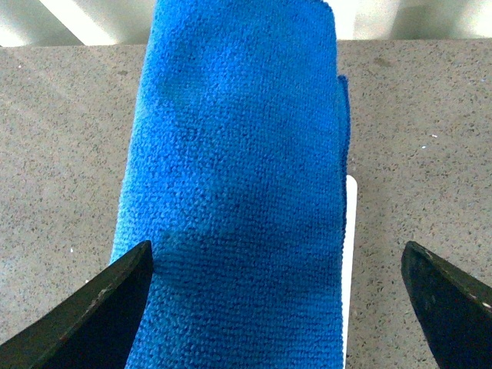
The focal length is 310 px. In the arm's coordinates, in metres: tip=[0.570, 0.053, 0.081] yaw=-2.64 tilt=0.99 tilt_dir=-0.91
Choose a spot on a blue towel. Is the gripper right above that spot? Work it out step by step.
Blue towel: at (233, 190)
Going straight down, the gripper lands at: (274, 257)
Gap right in the picture ≈ -0.013 m
Gap up in the picture ≈ 0.021 m
Picture right, in the arm's axes = (cos(yaw), sin(yaw)) = (cos(-2.64), sin(-2.64)) = (-0.877, -0.481)
Picture up, in the arm's axes = (-sin(yaw), cos(yaw)) = (0.481, -0.877)
Move = gap right * picture right + gap up * picture up = -0.013 * (-0.877, -0.481) + 0.021 * (0.481, -0.877) = (0.022, -0.012) m
New position = tip + move = (0.570, 0.053) + (0.022, -0.012) = (0.592, 0.041) m
Distance to move = sqrt(0.022^2 + (-0.012)^2) = 0.025 m
Lined up (within 0.02 m)? 0.025 >= 0.02, so no
